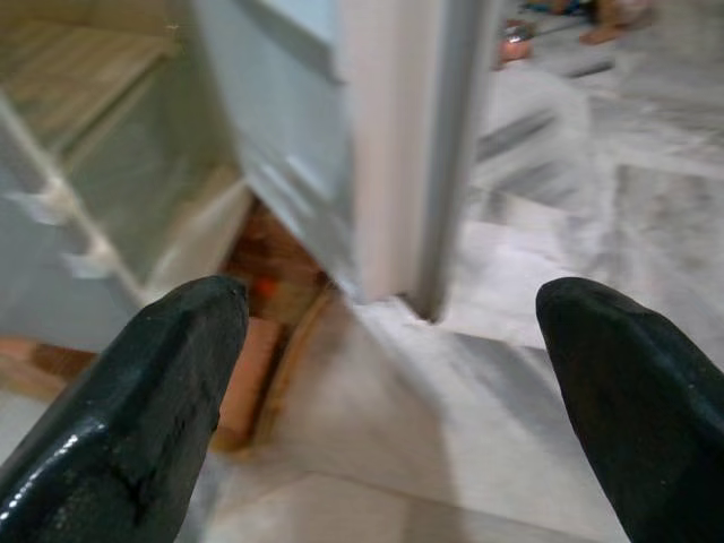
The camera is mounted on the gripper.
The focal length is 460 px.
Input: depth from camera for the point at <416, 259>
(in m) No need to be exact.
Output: 0.59 m
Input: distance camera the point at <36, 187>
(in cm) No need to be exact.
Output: 38 cm
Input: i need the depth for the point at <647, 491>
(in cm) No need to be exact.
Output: 7 cm
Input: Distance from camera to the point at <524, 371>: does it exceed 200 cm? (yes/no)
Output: no
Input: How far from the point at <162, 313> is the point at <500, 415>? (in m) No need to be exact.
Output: 0.85 m
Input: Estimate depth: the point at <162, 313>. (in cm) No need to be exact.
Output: 7 cm
